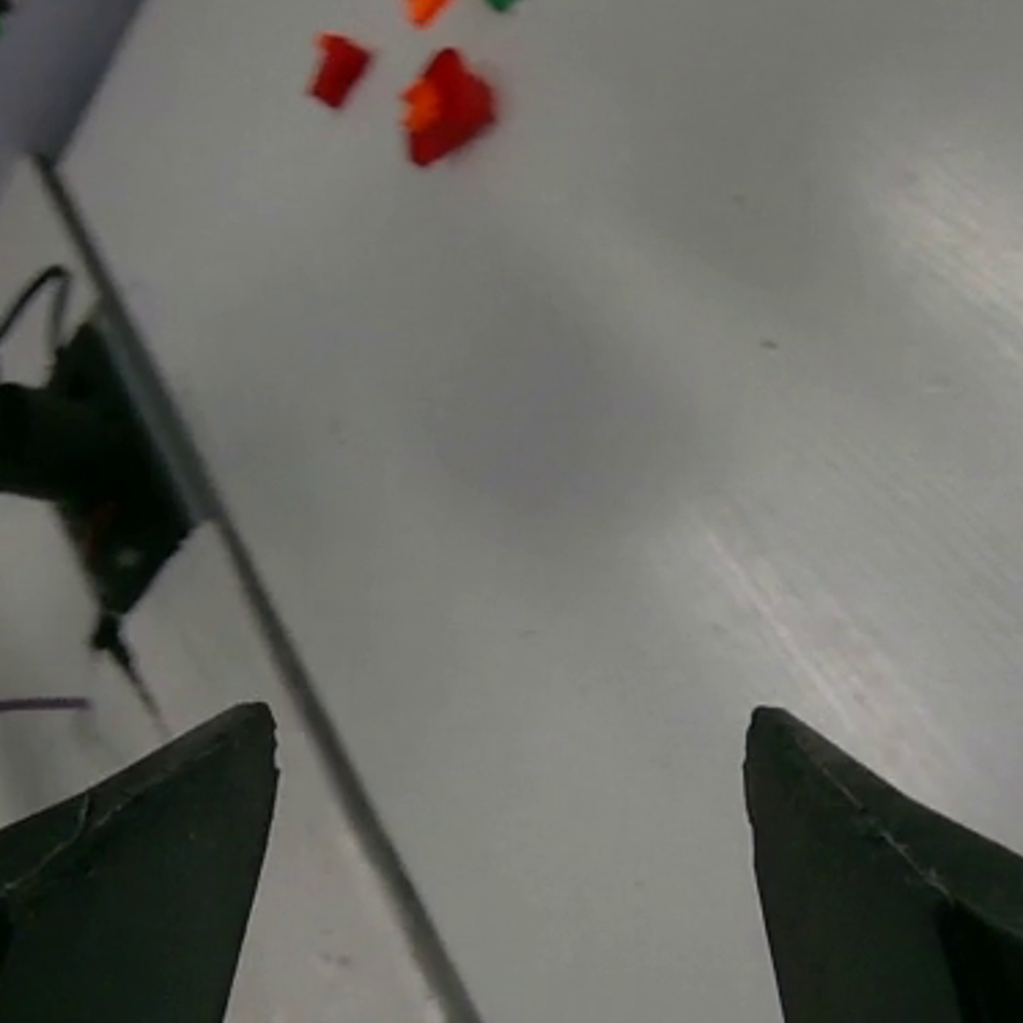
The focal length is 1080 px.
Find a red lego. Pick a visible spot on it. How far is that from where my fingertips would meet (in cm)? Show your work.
Where the fingertips would meet: at (506, 729), depth ≈ 14.9 cm
Red lego: at (448, 100), depth ≈ 45.9 cm
Forward = object depth - fingertip depth = 45.9 - 14.9 = 31.0 cm
Right of the fingertips ≈ -3.6 cm
Down from the fingertips ≈ -23.0 cm
Straight-line distance = √(forward² + right² + down²) = √(31.0² + (-3.6)² + (-23.0)²) = 38.8 cm
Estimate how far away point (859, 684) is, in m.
0.33
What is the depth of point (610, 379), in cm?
40.3
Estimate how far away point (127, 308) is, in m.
0.62
